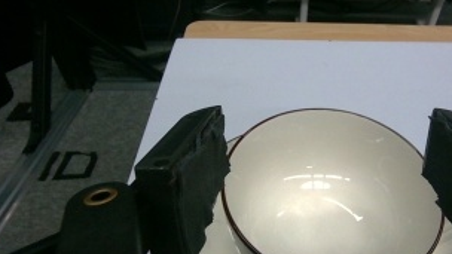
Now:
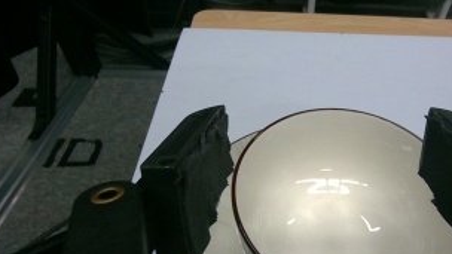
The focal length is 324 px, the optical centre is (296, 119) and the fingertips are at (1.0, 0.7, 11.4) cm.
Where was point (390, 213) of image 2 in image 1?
[373, 204]
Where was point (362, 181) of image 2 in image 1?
[345, 176]
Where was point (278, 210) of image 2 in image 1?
[267, 204]
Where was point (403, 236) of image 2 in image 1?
[386, 225]
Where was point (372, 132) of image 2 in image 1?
[355, 130]
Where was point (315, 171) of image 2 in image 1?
[302, 168]
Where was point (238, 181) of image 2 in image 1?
[227, 178]
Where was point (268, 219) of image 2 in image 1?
[257, 213]
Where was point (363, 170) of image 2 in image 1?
[347, 165]
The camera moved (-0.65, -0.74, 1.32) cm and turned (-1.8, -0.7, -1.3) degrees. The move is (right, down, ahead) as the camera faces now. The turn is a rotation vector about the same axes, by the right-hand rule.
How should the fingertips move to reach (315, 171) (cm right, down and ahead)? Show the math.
In image 1: (302, 168)
Lens distortion: small
Without the rotation = (302, 168) rotated by (1.8, 0.7, 1.3) degrees = (305, 158)
Shift in y = 158 - 171 = -13 px
Pixels from centre = 158 - 119 = 39 px
Depth = (focal length * move down - pixels from centre * move ahead) / shift = (324 * (-0.74) - 39 * 1.32) / (-13) = (-239.76 - 51.48) / (-13) = -291.24 / (-13) = 22.4 cm
Right of the camera = (x - centre x) * depth / focal length = (315 - 296) * 22.4 / 324 = 1.3 cm
Down from the camera = (y - centre y) * depth / focal length = (171 - 119) * 22.4 / 324 = 3.6 cm
From the fingertips = (right, down, depth) - fingertips = (1.3, 3.6, 22.4) - (1.0, 0.7, 11.4) = (0.3, 2.9, 11.0) cm
Between the fingers? no
